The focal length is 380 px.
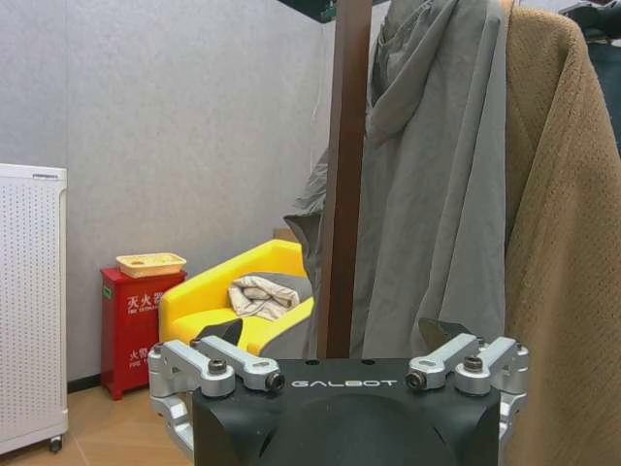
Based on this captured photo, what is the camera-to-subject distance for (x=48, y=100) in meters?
1.460

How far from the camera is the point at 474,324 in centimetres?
31.8

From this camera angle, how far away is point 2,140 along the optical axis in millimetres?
1432

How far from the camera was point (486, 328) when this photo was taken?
31.6 centimetres
